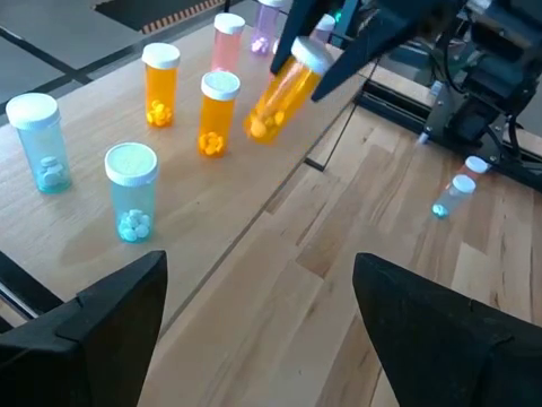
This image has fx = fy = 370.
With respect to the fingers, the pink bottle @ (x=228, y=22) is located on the left.
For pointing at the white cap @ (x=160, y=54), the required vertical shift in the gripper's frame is up.
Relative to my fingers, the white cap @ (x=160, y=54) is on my left.
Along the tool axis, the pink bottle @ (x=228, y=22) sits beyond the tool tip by 262 mm.
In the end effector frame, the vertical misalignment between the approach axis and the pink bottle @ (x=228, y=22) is 99 mm up.
